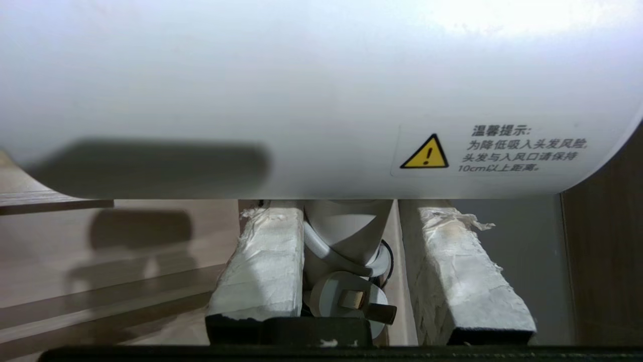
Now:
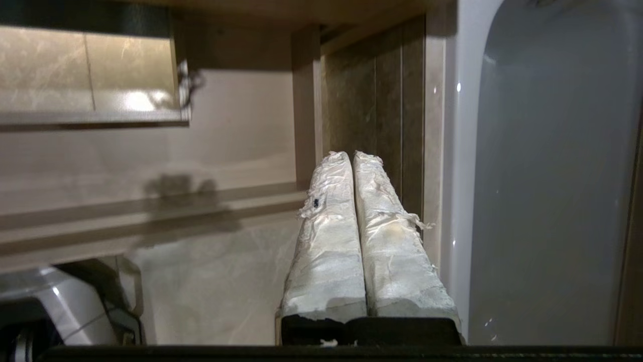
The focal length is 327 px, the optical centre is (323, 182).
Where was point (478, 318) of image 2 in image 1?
out of view
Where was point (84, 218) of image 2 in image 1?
out of view
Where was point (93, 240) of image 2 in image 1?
out of view
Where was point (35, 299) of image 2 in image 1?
out of view
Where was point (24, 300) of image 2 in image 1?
out of view
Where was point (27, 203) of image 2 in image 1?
out of view
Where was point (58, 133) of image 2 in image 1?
out of view
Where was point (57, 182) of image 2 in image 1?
out of view
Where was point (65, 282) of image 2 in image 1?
out of view
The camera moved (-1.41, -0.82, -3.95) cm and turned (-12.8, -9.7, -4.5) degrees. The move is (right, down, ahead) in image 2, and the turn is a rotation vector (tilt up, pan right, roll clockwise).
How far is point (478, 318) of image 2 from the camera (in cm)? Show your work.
Same point in image 1: out of view, so can't triangulate
Depth by eye ≈ 60.3 cm
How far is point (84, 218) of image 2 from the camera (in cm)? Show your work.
Same point in image 1: out of view, so can't triangulate
Depth by eye ≈ 56.9 cm
